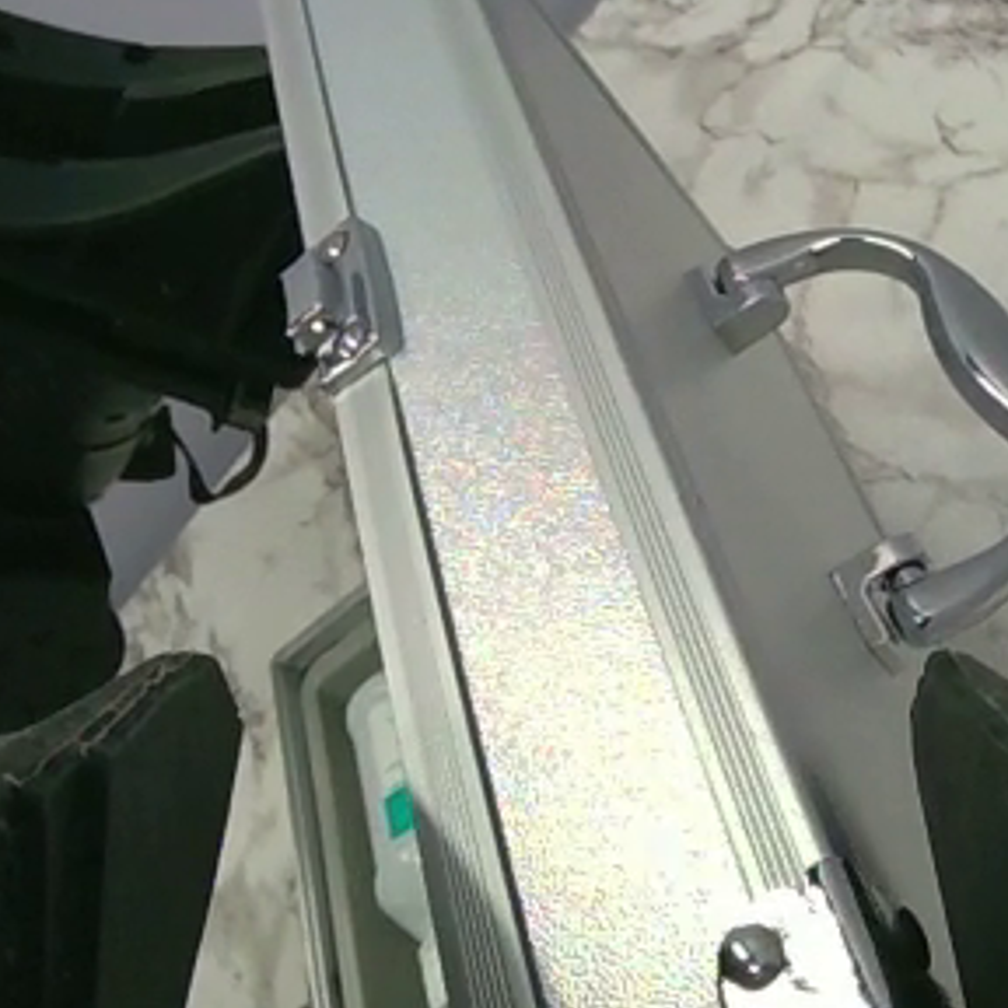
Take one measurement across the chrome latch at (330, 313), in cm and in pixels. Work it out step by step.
Real span: about 1.7 cm
Edge pixels: (290, 340), (387, 276)
Span in the image = sqrt((387 - 290)^2 + (340 - 276)^2) = 116 px
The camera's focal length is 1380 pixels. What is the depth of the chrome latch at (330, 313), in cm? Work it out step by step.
Distance = focal length * real span / span in the image = 1380 * 1.7 / 116 = 20.2 cm
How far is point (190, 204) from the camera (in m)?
0.308
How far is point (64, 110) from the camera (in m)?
0.325
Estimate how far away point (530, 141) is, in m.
0.194
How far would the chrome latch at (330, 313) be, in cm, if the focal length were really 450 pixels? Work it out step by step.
Distance = focal length * real span / span in the image = 450 * 1.7 / 116 = 6.6 cm
